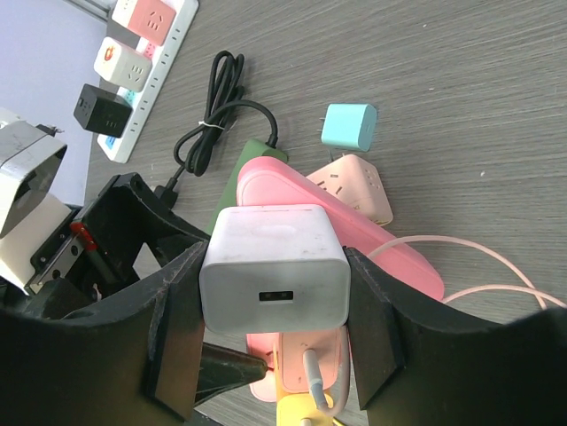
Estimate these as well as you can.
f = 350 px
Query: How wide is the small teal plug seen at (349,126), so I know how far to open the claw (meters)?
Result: 0.049 m
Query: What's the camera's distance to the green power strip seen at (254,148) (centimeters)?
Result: 37.2 cm
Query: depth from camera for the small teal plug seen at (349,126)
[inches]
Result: 12.8 in
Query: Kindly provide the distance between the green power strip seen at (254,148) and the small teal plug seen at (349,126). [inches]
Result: 4.1 in
